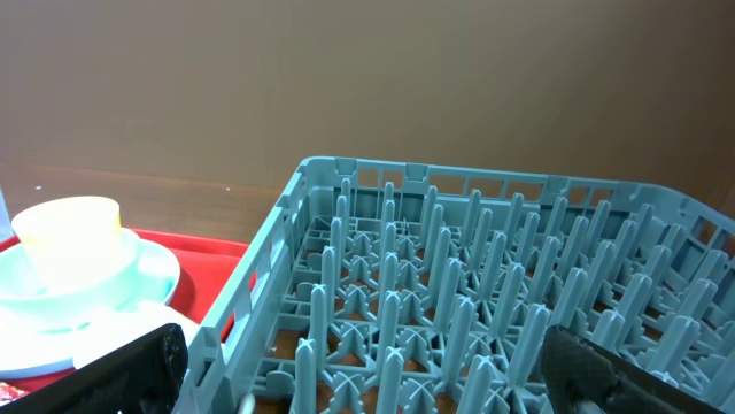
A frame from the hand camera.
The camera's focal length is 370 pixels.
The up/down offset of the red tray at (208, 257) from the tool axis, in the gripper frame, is 16.6 cm down.
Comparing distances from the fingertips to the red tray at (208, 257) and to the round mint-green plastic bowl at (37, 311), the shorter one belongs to the round mint-green plastic bowl.
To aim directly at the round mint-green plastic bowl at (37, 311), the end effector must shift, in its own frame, down.
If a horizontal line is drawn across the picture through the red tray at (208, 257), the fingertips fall below it.
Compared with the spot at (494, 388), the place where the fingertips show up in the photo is higher.
